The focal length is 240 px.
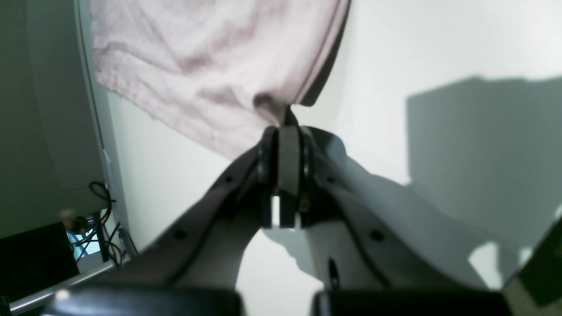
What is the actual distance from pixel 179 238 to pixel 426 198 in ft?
0.30

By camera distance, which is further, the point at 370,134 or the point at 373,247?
the point at 370,134

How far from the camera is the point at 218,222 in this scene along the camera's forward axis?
0.07 metres

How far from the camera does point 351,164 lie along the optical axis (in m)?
0.11

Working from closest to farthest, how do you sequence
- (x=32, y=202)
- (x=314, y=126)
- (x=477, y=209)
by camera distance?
(x=477, y=209)
(x=314, y=126)
(x=32, y=202)

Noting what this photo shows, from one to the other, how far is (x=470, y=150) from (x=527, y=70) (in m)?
0.03

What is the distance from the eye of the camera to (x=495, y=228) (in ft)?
0.27

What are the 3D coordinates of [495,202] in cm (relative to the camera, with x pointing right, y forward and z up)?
(7.2, 8.1, -1.4)

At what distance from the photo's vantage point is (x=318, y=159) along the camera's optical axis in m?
0.09

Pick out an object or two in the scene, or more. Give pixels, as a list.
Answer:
- T-shirt (211, 65)

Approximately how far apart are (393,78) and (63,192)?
81.0cm

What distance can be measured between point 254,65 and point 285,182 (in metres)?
0.08

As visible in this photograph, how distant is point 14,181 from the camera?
1.833 feet

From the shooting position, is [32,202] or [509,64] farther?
[32,202]

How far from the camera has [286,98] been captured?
124 mm

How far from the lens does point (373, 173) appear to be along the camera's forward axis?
10.6cm

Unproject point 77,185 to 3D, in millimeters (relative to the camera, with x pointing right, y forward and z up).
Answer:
(-511, 580, -61)

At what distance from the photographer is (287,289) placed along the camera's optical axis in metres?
0.17
